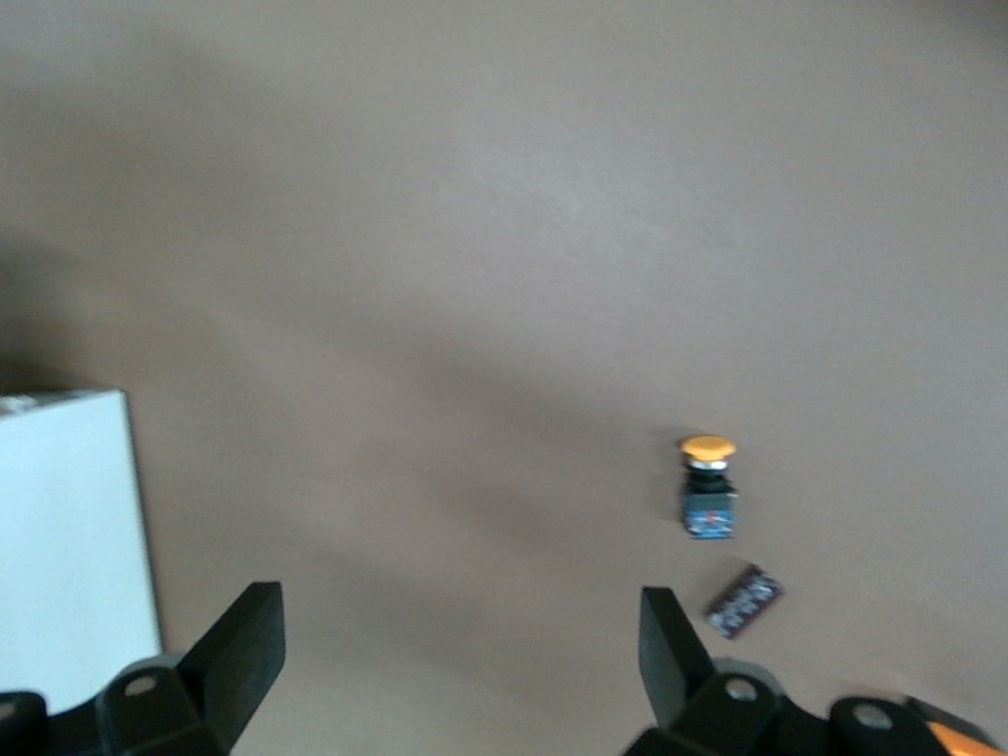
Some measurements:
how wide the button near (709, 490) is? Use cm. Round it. It's about 4cm across.
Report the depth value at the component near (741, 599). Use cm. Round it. Estimated at 51cm.
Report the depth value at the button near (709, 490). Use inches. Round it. Somewhere near 19in.
